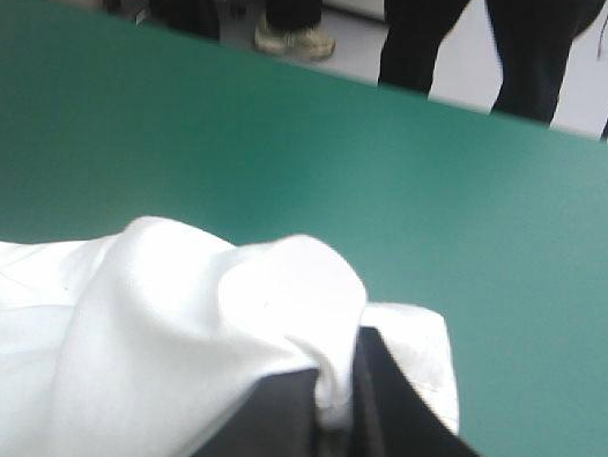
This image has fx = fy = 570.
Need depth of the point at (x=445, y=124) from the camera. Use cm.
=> 68.2 centimeters
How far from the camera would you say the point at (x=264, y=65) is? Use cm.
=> 74.1 centimeters
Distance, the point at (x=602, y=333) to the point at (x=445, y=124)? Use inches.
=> 11.6 inches
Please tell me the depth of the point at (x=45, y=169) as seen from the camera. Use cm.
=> 62.6 centimeters
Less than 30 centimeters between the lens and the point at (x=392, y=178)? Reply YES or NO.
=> NO
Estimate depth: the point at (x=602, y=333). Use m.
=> 0.521 meters
